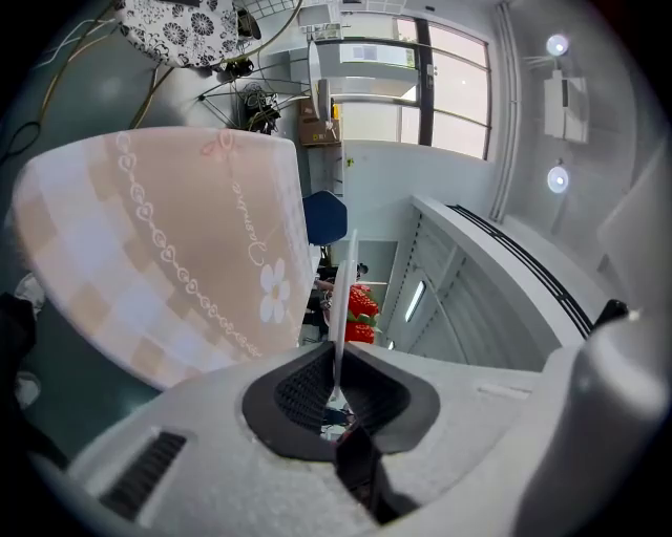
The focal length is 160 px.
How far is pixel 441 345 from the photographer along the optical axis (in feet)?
7.961

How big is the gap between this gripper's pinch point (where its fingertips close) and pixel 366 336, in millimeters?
25

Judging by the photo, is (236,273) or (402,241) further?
(402,241)

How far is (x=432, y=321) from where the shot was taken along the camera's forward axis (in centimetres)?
288.1

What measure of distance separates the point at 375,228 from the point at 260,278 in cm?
389.7

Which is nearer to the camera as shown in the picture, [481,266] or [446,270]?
[481,266]

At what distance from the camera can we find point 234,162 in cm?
21.0

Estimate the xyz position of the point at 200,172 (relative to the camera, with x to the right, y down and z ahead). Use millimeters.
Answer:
(-175, -118, 149)

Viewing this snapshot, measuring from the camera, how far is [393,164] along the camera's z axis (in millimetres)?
3001

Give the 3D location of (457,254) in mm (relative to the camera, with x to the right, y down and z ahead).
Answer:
(1790, -145, 2019)

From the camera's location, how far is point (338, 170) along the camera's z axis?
2.982 m

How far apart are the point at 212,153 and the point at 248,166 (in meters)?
0.092

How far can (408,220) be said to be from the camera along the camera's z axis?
372.7 cm

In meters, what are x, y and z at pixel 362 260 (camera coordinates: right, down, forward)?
(0.773, -0.104, 4.597)

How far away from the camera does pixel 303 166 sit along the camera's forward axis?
2.746 metres

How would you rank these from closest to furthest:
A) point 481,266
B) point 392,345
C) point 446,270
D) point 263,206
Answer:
point 263,206 < point 481,266 < point 446,270 < point 392,345

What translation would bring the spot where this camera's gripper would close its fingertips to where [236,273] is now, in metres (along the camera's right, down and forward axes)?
(-0.177, -0.038, 0.134)

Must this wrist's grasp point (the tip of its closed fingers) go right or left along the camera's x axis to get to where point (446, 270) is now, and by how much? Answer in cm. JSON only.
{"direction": "right", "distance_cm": 174.2}

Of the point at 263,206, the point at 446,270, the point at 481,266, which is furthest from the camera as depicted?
the point at 446,270

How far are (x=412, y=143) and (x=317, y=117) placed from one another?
2175 mm

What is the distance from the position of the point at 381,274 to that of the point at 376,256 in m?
0.715

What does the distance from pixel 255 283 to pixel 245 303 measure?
0.167 feet

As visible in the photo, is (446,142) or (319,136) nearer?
(319,136)

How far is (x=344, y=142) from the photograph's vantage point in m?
2.823

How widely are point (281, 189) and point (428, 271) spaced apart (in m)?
3.547

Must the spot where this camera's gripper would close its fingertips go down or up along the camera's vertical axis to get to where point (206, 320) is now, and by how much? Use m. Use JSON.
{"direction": "down", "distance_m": 0.022}

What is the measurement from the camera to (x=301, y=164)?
2.617 m
